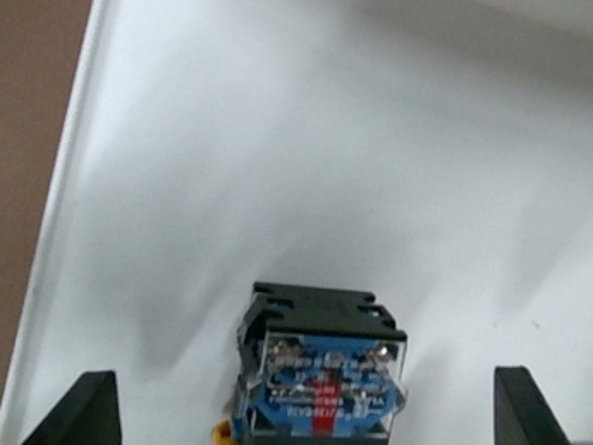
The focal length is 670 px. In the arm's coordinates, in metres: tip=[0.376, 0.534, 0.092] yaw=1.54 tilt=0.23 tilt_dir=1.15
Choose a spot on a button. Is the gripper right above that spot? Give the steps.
Button: at (317, 390)
Going straight down, the gripper lands at: (305, 382)
Gap right in the image: about 0.001 m
Gap up in the image: about 0.004 m
Image right, in the arm's axes = (cos(yaw), sin(yaw)) = (cos(1.54), sin(1.54)) = (0.031, 1.000)
Image up, in the arm's axes = (-sin(yaw), cos(yaw)) = (-1.000, 0.031)
Move = gap right * image right + gap up * image up = 0.001 * (0.031, 1.000) + 0.004 * (-1.000, 0.031) = (-0.004, 0.001) m
Goal = tip + move = (0.376, 0.534) + (-0.004, 0.001) = (0.372, 0.535) m
Length of the move = sqrt((-0.004)^2 + 0.001^2) = 0.004 m
Lined up (within 0.02 m)? 0.004 < 0.02, so yes
